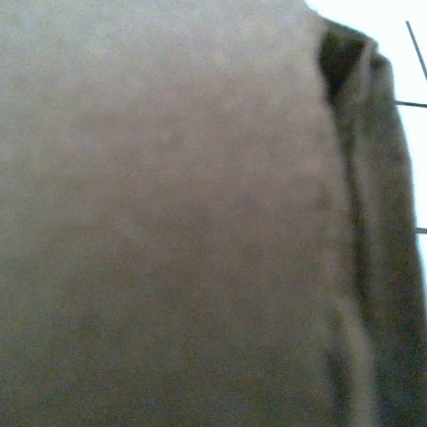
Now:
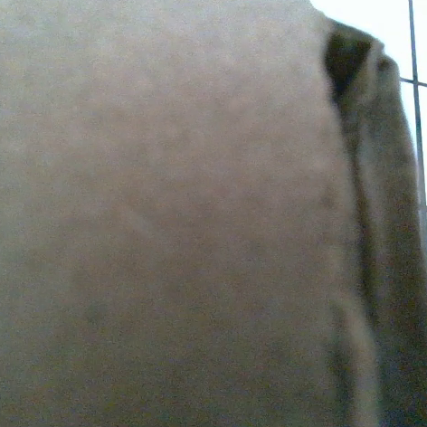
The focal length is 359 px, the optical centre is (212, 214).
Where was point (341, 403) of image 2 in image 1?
on the gripper
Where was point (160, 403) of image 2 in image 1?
on the gripper
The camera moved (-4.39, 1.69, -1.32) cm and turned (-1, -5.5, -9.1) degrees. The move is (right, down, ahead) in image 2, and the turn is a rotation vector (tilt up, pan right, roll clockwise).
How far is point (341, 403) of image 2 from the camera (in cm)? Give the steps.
Same point in image 1: it moves with the camera, so can't triangulate
Estimated depth: about 5.7 cm
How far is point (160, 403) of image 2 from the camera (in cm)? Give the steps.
Same point in image 1: it moves with the camera, so can't triangulate
Estimated depth: about 5.8 cm
